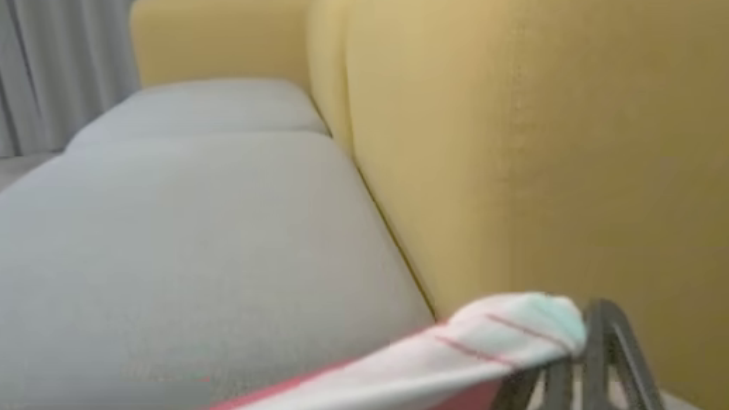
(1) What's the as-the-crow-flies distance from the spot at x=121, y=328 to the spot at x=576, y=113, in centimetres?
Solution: About 41.4 cm.
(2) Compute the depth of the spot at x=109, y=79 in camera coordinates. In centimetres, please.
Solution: I'd estimate 364.4 cm.
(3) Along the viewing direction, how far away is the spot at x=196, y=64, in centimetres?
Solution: The depth is 296.0 cm.
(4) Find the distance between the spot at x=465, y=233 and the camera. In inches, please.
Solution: 23.7 in or so.
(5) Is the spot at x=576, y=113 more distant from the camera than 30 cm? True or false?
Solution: true
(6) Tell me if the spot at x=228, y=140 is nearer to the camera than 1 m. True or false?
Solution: false
